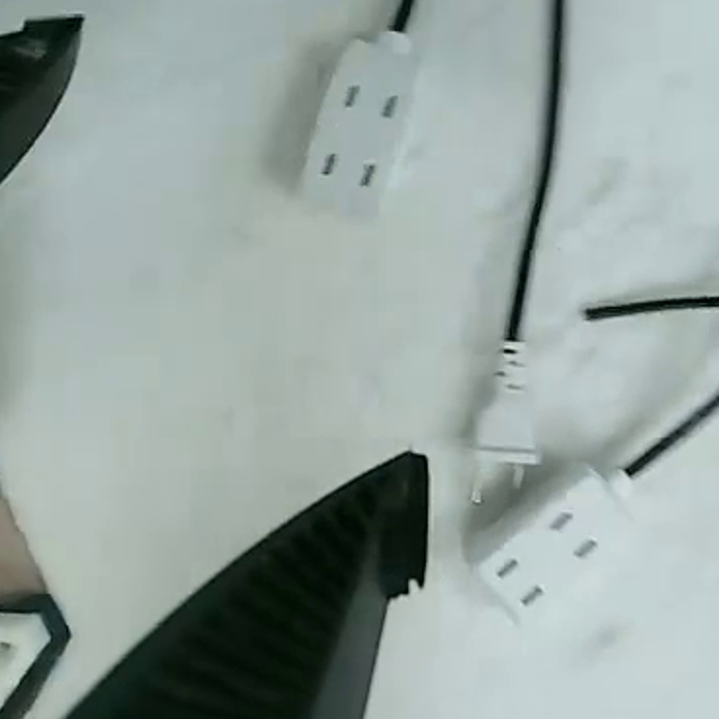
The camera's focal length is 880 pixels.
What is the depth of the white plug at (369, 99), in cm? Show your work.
True size ≈ 5.8 cm
Edge pixels: (337, 209), (390, 31)
Size in the image = √((390 − 337)² + (209 − 31)²) = 186 px
Depth = focal length × true size / size in the image = 880 × 5.8 / 186 = 27.4 cm
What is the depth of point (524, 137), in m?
0.286
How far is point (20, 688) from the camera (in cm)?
26.8
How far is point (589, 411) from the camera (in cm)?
28.7
